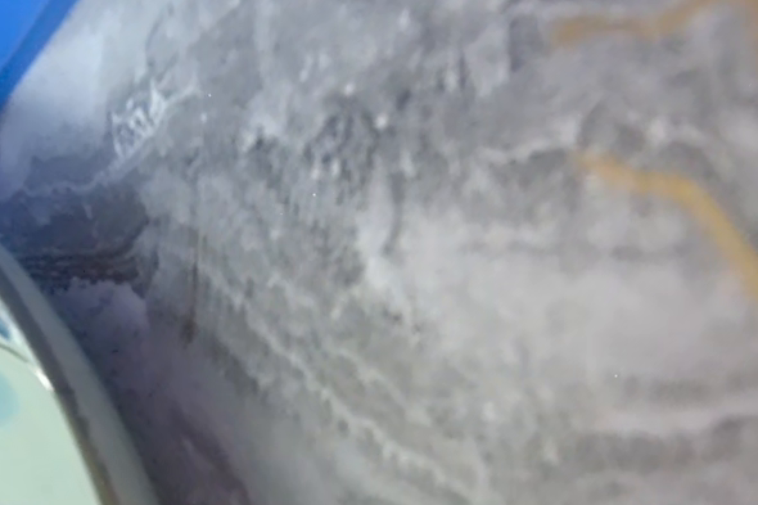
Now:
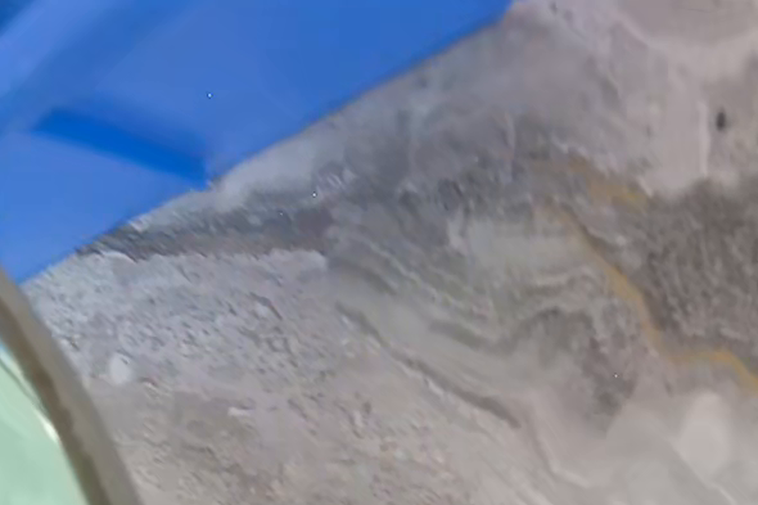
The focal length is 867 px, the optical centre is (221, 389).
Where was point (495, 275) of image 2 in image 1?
[465, 383]
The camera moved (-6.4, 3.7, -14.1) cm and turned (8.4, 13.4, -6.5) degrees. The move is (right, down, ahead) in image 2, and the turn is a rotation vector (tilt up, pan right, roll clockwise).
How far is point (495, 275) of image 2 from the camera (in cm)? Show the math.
Same point in image 1: (465, 383)
Lens distortion: small
Without the rotation = (465, 383) rotated by (-8.4, -13.4, 6.5) degrees = (250, 525)
Disparity in y = 525 − 275 = 250 px
Pixels from centre = 525 − 389 = 136 px
Depth = (focal length × move down − pixels from centre × move ahead) / disparity = (867 × 3.7 − 136 × (-14.1)) / 250 = (3207.9 − (-1917.6)) / 250 = 5125.5 / 250 = 20.5 cm
